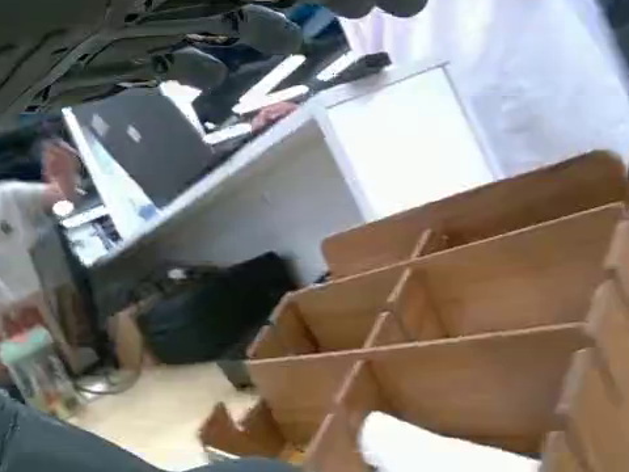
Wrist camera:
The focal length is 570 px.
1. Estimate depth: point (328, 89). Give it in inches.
approx. 21.0 inches
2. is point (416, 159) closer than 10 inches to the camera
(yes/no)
no
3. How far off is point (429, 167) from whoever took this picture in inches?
approx. 23.0 inches
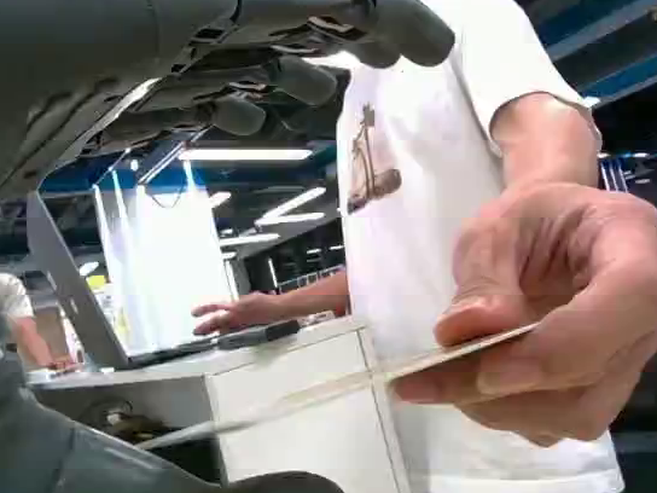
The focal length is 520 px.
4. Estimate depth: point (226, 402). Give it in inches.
approx. 19.2 inches
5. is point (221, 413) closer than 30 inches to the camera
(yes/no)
yes
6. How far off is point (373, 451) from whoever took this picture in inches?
approx. 22.4 inches
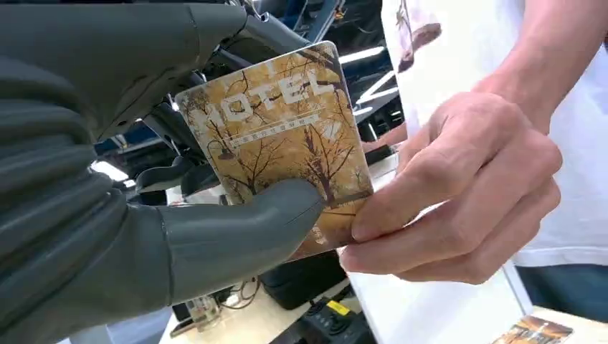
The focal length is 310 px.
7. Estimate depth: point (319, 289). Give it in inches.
approx. 32.3 inches
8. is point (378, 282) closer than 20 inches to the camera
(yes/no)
yes
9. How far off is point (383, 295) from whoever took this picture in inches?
approx. 13.2 inches
